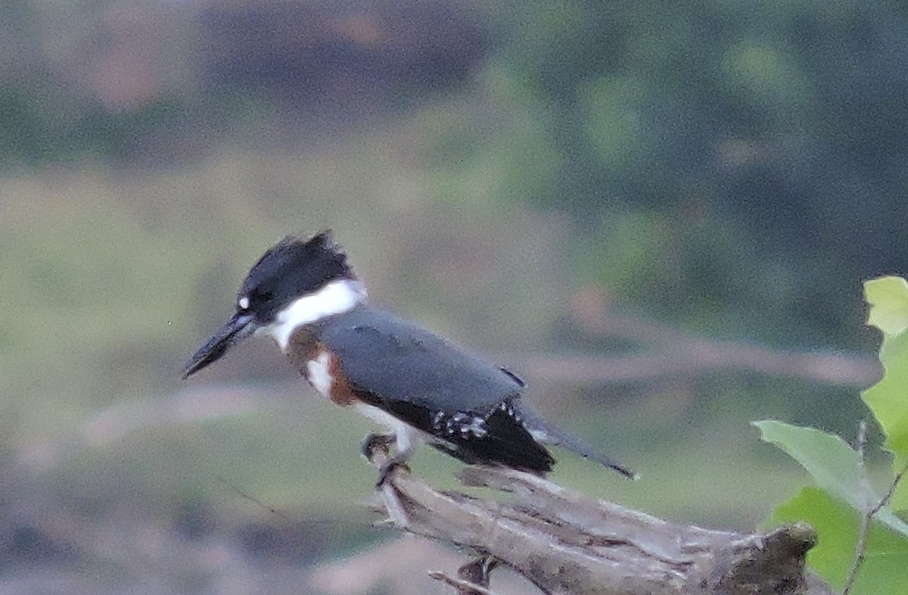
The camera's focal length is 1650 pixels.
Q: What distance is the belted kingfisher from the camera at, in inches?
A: 38.7 inches.
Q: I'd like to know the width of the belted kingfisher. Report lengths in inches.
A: 3.8 inches.
